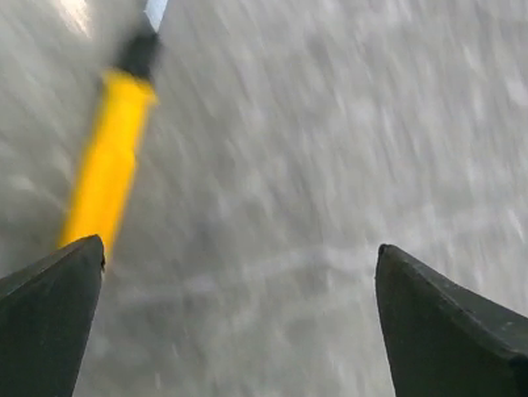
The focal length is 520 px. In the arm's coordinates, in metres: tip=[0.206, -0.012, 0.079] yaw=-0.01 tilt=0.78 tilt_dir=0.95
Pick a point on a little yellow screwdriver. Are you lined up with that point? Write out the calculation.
Little yellow screwdriver: at (104, 186)
Going straight down, the gripper lands at: (157, 194)
Gap right in the image ≈ -0.024 m
Gap up in the image ≈ 0.011 m
Image right, in the arm's axes = (cos(yaw), sin(yaw)) = (cos(-0.01), sin(-0.01)) = (1.000, -0.010)
Image up, in the arm's axes = (-sin(yaw), cos(yaw)) = (0.010, 1.000)
Move = gap right × image right + gap up × image up = -0.024 × (1.000, -0.010) + 0.011 × (0.010, 1.000) = (-0.024, 0.011) m
Target = tip + move = (0.206, -0.012) + (-0.024, 0.011) = (0.182, -0.001) m
Distance to move = √((-0.024)² + 0.011²) = 0.026 m
Lined up (within 0.02 m)? 0.026 ≥ 0.02, so no
